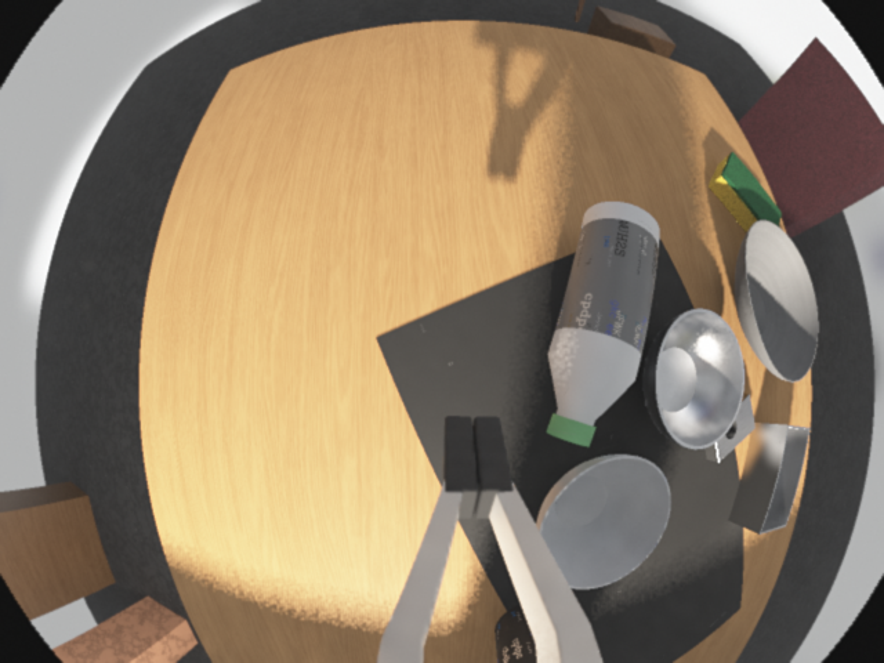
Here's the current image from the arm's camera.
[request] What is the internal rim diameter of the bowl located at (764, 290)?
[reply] 15.6 cm.
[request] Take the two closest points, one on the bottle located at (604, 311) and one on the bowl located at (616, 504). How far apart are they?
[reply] 0.9 cm.
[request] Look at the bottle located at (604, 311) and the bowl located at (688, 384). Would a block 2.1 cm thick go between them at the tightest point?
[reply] No.
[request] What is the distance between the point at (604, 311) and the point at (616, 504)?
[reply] 15.4 cm.
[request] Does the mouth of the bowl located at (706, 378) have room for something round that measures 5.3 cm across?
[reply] Yes.
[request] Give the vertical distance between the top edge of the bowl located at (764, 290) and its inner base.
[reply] 5.4 cm.
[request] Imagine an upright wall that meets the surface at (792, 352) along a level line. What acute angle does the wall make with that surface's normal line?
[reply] 49°.
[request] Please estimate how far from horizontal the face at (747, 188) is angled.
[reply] 1°.
